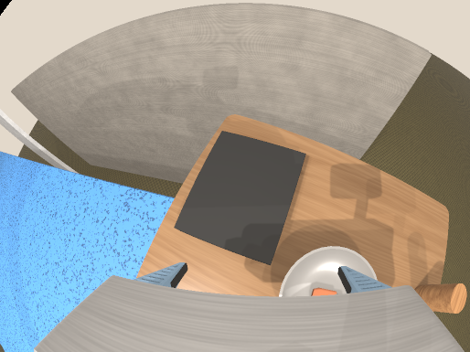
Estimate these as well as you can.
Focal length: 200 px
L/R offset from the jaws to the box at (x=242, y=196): left by 2.9 centimeters
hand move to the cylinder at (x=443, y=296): right by 21.4 centimeters, down by 6.7 centimeters, forward by 1.4 centimeters
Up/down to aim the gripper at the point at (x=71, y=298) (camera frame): down
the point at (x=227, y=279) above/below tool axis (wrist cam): down by 6.6 centimeters
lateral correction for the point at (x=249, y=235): left
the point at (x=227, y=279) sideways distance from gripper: left by 4.7 centimeters
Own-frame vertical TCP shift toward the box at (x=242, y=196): up
